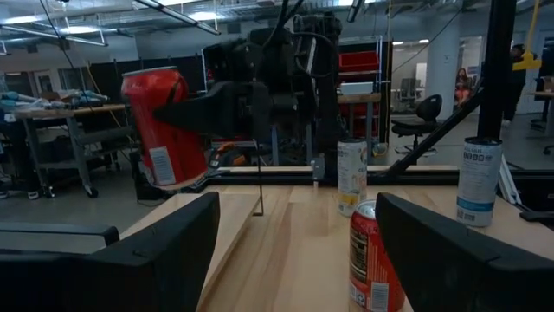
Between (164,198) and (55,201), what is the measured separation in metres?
1.288

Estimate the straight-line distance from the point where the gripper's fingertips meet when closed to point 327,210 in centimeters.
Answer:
51.0

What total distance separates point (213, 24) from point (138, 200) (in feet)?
10.851

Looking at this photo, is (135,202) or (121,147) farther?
(121,147)

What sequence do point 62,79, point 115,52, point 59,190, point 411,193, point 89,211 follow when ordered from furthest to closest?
1. point 115,52
2. point 62,79
3. point 59,190
4. point 89,211
5. point 411,193

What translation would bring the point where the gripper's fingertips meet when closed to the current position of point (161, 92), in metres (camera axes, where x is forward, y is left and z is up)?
(0.156, 0.122, 0.082)

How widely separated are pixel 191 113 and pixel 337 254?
1.030 feet

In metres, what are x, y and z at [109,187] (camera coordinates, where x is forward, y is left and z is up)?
(3.543, 2.156, -0.368)

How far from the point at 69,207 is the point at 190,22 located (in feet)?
11.028

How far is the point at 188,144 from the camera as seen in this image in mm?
295

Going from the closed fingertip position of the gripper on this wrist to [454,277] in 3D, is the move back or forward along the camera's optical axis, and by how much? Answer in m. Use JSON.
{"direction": "back", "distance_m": 0.040}

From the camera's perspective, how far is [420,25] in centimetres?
456.6

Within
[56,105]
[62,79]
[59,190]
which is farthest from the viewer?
[62,79]

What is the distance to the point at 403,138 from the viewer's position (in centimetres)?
381.4

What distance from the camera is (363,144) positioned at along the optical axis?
1.750ft

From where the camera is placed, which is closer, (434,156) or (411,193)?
(411,193)

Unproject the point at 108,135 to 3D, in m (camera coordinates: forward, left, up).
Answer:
(3.443, 2.105, 0.285)

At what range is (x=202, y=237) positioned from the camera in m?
0.085

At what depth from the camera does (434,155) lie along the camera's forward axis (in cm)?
348.5

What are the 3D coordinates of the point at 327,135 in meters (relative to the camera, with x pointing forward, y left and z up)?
(0.699, -0.122, 0.057)

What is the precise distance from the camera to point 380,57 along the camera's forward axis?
11.498ft

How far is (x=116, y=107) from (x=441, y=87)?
16.049 feet

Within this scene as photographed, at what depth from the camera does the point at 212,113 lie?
285 mm

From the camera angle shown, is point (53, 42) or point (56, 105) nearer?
point (56, 105)

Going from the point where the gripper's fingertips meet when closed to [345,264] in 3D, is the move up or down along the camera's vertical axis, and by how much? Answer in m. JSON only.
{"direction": "down", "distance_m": 0.140}

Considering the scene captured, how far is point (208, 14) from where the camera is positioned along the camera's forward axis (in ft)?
15.479

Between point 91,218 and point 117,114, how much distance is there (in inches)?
58.22
